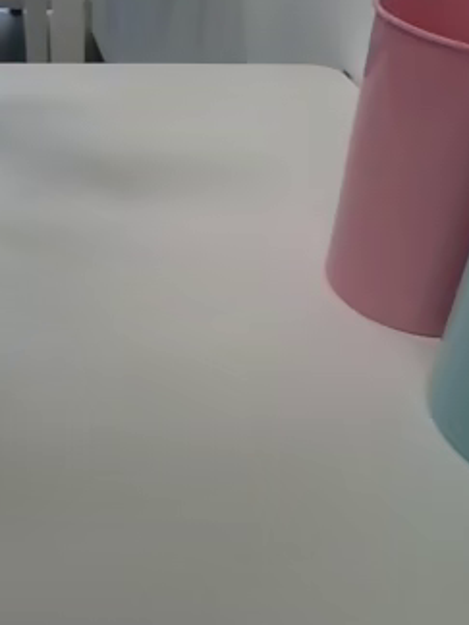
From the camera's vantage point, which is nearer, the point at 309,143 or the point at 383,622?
the point at 383,622

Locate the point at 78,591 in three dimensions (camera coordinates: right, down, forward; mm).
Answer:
(-79, 141, 382)

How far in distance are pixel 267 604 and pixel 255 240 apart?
1.170ft

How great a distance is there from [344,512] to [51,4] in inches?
61.63

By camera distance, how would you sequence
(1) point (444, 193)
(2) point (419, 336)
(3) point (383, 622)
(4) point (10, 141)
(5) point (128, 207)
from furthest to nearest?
(4) point (10, 141), (5) point (128, 207), (2) point (419, 336), (1) point (444, 193), (3) point (383, 622)

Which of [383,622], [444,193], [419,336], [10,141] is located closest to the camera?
[383,622]

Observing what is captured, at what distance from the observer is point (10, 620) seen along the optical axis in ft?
1.197

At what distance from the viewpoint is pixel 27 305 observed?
56.2cm

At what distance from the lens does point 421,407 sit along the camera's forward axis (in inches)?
20.67

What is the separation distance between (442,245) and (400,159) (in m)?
0.070

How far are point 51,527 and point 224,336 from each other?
0.667 feet

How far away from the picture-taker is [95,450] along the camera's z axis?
1.502 feet

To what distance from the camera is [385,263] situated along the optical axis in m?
0.570

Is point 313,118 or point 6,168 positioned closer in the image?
point 6,168

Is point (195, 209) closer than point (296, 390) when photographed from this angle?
No

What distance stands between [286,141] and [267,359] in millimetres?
385

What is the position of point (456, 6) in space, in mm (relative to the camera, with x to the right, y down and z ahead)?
(173, -239, 592)

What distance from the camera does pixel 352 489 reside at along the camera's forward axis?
18.07 inches

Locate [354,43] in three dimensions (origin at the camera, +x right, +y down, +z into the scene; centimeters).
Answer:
(16.8, -37.9, 106.5)

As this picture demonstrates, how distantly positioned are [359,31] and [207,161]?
0.397m

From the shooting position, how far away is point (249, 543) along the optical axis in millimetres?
419

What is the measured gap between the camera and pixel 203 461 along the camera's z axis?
462mm

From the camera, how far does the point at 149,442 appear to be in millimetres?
469
